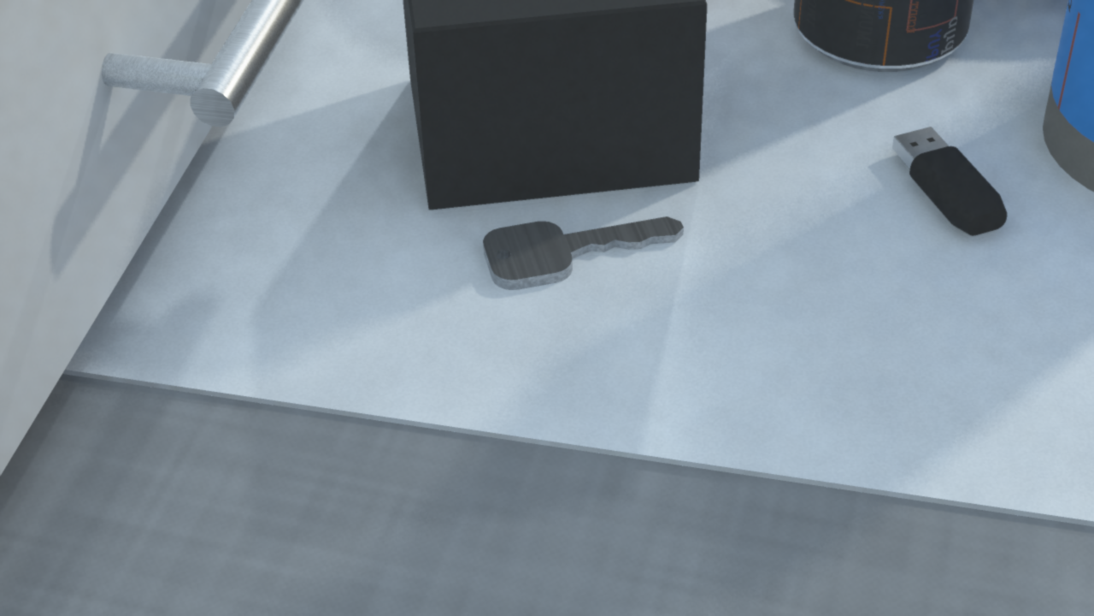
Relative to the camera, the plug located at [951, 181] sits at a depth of 465 millimetres.
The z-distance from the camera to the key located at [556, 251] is 456 millimetres.
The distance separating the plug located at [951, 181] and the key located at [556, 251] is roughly 108 millimetres.
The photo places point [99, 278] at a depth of 425 millimetres.
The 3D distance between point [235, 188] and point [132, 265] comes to 40 millimetres.
